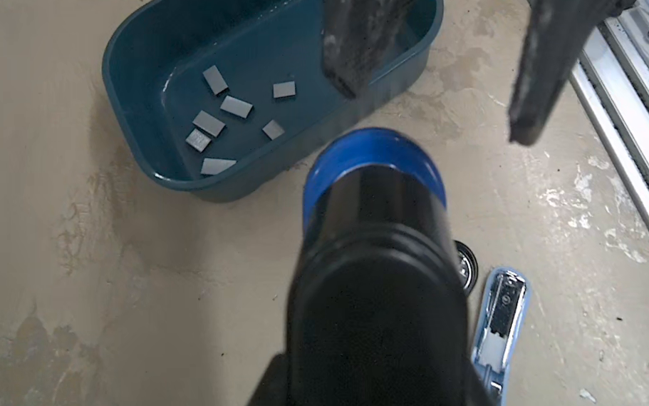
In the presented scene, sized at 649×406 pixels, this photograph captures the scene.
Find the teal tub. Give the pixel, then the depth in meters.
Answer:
(229, 185), 0.332 meters

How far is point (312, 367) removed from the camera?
0.243 ft

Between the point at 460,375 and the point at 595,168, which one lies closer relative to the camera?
the point at 460,375

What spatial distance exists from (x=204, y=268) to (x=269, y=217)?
2.22 inches

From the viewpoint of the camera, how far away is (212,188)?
1.063 feet

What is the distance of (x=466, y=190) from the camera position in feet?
1.159

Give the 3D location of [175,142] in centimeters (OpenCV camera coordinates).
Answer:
(-12.0, -4.9, 40.1)

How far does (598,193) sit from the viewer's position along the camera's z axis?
0.336m

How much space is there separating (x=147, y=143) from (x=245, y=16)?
0.144m

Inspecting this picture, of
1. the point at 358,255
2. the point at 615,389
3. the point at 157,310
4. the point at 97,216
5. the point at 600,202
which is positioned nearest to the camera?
the point at 358,255

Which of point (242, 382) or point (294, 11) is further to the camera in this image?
point (294, 11)

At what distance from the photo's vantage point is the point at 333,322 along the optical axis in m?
0.072

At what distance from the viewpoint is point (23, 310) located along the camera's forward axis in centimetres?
38.9

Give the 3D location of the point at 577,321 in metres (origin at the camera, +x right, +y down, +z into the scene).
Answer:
(0.165, 0.070, 0.316)

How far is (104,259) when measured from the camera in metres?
0.389

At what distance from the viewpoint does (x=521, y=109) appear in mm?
79

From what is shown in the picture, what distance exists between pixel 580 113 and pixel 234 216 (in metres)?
0.279

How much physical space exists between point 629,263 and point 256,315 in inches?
10.10
